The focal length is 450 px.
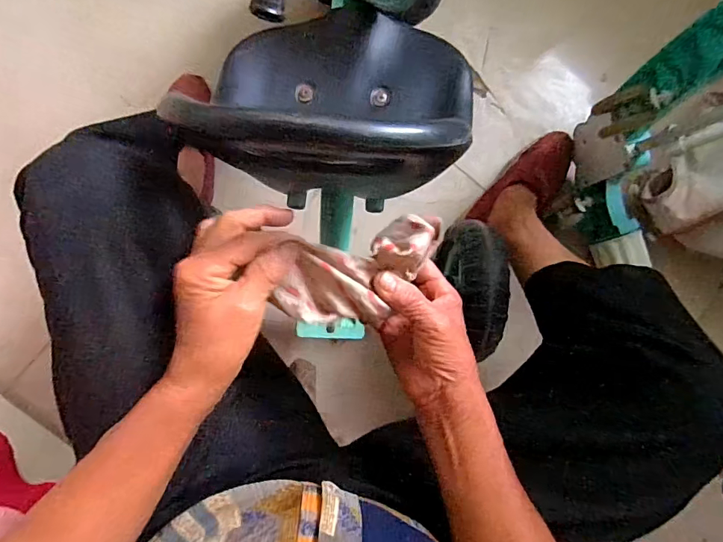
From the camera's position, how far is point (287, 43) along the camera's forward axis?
17.64 inches

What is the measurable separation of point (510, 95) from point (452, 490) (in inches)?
25.64

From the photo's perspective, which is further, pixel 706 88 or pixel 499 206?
pixel 499 206

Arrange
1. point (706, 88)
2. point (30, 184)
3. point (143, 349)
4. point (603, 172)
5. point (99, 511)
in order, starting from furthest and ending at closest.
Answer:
point (603, 172) → point (706, 88) → point (143, 349) → point (30, 184) → point (99, 511)

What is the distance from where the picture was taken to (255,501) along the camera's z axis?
1.029 ft

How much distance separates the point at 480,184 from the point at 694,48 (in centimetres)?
32.7

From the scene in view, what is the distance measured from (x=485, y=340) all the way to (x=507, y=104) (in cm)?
42.6

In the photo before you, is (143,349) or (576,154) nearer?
(143,349)

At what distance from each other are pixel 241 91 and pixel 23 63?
1.857ft

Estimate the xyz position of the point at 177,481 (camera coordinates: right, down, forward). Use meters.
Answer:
(-0.143, 0.164, 0.347)

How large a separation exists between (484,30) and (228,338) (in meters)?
0.767

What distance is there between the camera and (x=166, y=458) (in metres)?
0.292

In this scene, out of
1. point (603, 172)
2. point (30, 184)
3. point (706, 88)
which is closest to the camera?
point (30, 184)

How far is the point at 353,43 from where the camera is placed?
44.4 centimetres

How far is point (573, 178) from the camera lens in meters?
0.718

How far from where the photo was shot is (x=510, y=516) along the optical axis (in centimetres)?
31.3

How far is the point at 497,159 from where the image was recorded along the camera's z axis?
75.9cm

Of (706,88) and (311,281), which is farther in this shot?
(706,88)

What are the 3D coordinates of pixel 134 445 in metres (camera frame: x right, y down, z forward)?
(-0.144, 0.110, 0.283)

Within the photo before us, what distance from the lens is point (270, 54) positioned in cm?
44.5

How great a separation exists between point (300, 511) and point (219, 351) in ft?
0.373

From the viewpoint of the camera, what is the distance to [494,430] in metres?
0.334

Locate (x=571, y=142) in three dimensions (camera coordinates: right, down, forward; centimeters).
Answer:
(33.4, -20.5, 70.9)
